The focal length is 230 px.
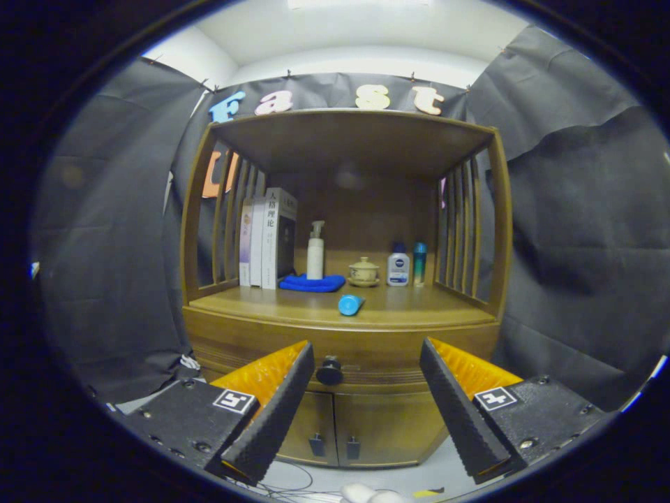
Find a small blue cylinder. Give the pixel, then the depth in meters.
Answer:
(350,304), 0.404 meters

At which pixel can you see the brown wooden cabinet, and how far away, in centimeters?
[347, 335], 34.0 centimeters

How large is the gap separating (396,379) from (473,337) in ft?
0.540

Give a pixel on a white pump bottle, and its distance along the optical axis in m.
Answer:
(315, 251), 0.657 m

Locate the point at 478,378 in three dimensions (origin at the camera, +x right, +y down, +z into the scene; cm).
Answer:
(6.9, 7.5, 7.8)

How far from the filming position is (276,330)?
1.158 ft

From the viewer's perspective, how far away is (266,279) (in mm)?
591

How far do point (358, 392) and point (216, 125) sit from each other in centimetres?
68.5

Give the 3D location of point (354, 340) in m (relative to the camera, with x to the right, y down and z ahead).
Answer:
(0.027, 0.166, 0.340)

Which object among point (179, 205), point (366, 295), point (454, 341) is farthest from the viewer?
point (179, 205)

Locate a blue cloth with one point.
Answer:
(312, 283)

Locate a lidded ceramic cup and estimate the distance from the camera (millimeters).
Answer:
[363,271], 644 millimeters

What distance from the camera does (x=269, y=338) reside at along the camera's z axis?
0.356 meters

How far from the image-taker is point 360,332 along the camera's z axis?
1.110ft

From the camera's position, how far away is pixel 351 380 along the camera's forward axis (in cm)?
33.9

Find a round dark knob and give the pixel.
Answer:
(329,370)

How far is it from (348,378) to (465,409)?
34.0cm

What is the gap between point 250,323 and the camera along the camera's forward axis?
0.358 metres

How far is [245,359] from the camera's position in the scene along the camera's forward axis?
360 mm

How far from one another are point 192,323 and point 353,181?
65.2 centimetres

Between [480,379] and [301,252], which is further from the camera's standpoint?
[301,252]

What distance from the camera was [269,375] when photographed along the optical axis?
0.328ft

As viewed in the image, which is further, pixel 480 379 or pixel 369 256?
pixel 369 256
